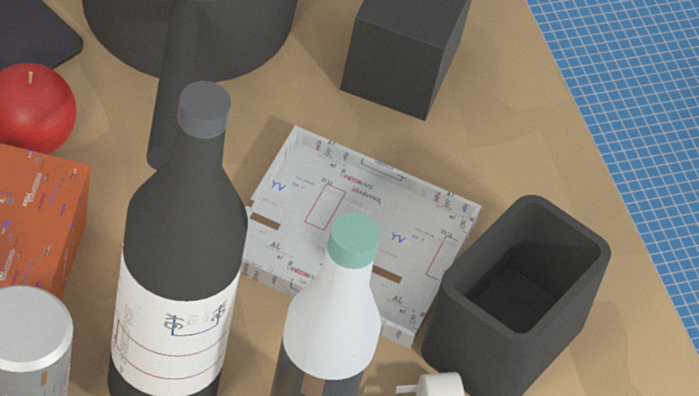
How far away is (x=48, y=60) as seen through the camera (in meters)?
1.778

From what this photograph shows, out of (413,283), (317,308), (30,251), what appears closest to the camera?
(317,308)

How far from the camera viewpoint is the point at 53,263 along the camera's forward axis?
158.7cm

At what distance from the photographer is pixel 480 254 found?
1639 mm

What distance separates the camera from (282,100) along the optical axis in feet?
5.899

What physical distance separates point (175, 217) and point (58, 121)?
27.6 centimetres

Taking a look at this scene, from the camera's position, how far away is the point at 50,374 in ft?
4.901

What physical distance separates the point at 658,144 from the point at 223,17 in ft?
4.551

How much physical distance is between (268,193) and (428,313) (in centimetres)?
15.0

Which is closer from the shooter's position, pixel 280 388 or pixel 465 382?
pixel 280 388

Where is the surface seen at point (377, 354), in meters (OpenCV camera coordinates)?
(0.020, 0.109, 1.668)

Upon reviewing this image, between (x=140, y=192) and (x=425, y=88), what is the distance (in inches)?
14.45

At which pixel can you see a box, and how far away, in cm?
(403, 52), 175.7 cm

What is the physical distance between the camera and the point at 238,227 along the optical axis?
1.471m

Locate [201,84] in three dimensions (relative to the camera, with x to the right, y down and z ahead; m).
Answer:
(-0.087, -0.067, 1.400)

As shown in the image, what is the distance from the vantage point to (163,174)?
144.5 centimetres

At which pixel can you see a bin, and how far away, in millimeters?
(517, 296), 1713 millimeters

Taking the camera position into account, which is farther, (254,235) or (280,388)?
(254,235)

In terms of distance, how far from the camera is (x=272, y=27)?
1784mm
